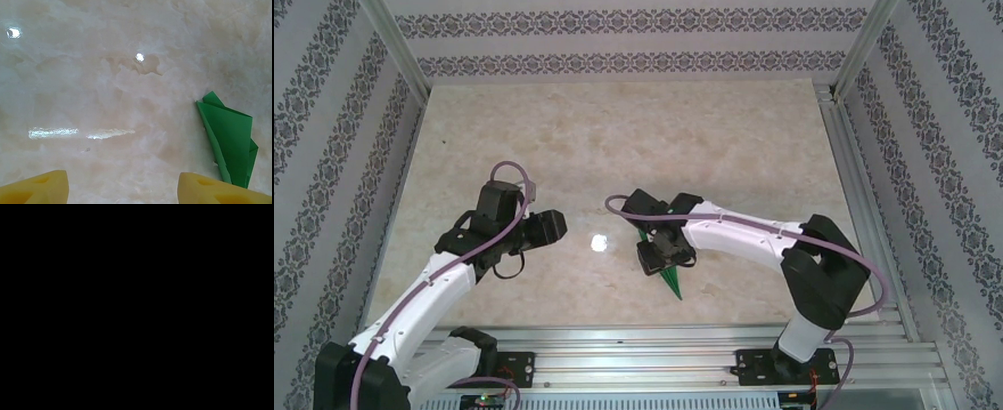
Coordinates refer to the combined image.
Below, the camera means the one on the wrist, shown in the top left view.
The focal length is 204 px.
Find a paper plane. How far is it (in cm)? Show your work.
Position in the image: (228, 137)
Edges: (211, 145), (251, 132)
Size in the image = sqrt((251 - 211)**2 + (145 - 132)**2) = 42 px
True size ~ 5.9 cm
Depth = focal length * true size / size in the image = 204 * 5.9 / 42 = 28.7 cm
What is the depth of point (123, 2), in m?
0.248
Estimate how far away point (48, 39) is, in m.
0.202
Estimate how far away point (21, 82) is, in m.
0.188
